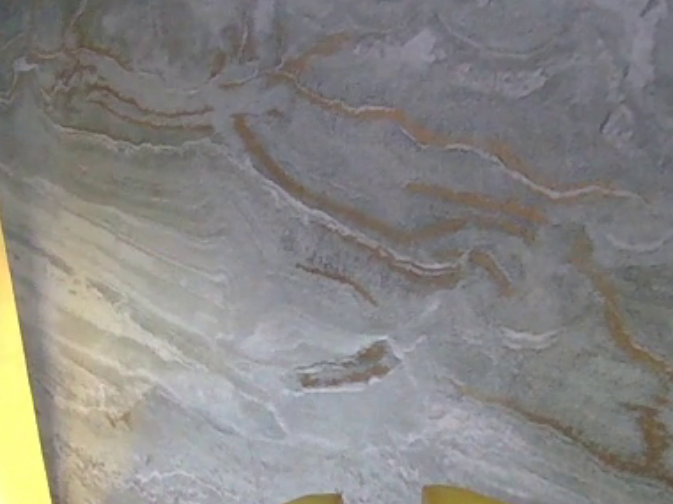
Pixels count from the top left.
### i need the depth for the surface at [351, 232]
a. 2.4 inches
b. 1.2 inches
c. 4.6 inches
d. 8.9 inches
c

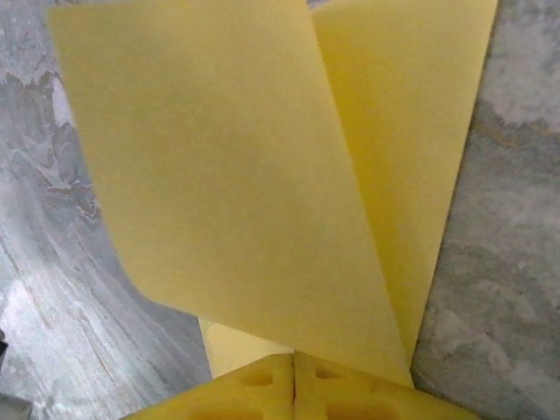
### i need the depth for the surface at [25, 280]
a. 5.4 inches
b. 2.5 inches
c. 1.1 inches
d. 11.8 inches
d

